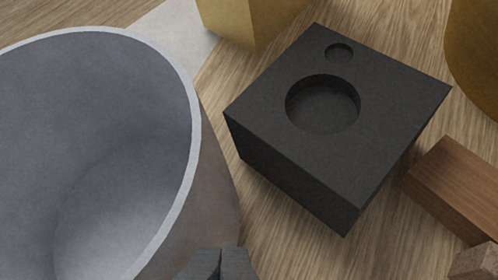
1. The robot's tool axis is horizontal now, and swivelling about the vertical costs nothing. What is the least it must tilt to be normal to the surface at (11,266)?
2 degrees
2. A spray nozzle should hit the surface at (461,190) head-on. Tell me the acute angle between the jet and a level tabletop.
90 degrees
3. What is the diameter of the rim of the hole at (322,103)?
0.047 meters
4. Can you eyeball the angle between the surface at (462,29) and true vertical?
10 degrees
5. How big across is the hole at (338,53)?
0.019 meters
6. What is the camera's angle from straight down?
30 degrees
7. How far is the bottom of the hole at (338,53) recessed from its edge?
0.005 meters
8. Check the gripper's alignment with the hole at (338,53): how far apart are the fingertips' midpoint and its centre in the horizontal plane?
0.156 meters
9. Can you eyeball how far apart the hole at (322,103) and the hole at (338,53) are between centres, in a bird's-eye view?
0.043 meters
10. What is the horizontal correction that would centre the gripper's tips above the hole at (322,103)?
0.113 meters
